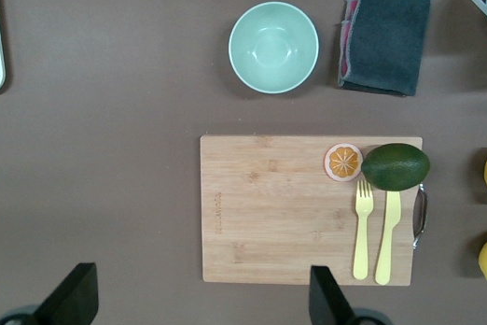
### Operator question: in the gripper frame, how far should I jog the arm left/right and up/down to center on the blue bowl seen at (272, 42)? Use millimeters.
The alignment correction needed for the blue bowl seen at (272, 42) in the gripper's frame is 76 mm to the right and 163 mm up.

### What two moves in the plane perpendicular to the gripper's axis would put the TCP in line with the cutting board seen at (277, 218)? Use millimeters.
Move 87 mm to the right and 104 mm down.

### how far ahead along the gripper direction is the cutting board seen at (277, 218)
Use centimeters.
Around 39.1 cm forward.

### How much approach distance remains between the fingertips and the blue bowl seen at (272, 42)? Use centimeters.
Approximately 38.4 cm.

